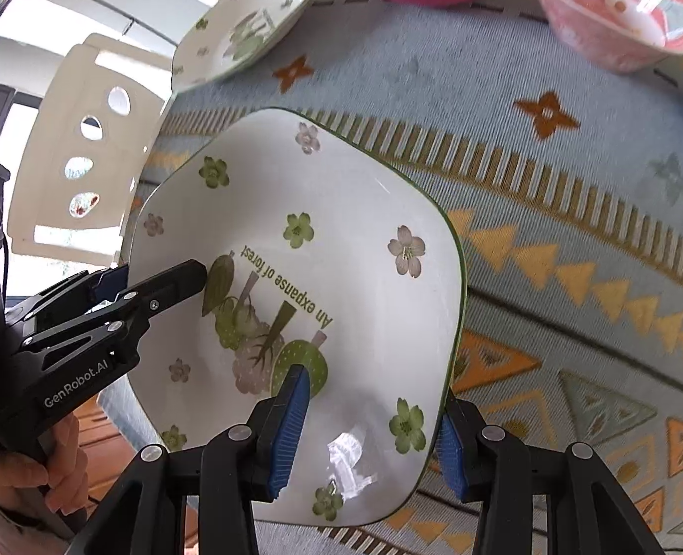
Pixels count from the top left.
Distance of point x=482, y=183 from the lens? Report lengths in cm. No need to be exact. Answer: 18 cm
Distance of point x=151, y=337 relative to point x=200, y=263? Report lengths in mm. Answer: 59 mm
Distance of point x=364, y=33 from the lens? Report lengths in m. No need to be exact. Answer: 0.22 m
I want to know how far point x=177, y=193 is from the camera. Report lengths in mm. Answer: 170 mm
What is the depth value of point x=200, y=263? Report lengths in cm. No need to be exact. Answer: 18 cm
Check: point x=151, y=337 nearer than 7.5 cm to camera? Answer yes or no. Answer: no
